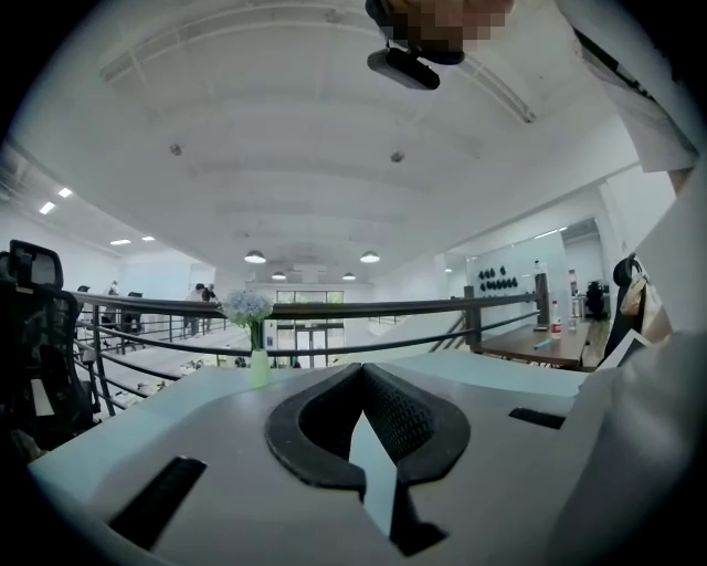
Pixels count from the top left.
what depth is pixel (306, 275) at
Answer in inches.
Looks like 232.5 inches.

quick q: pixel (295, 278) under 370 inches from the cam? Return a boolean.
true

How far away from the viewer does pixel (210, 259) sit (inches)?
It's roughly 160.1 inches from the lens.

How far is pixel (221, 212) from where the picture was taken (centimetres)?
Roughly 344.6 centimetres from the viewpoint.

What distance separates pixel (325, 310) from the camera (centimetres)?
The depth is 74.6 centimetres.

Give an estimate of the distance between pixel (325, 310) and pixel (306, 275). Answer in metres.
The distance is about 5.463 metres.

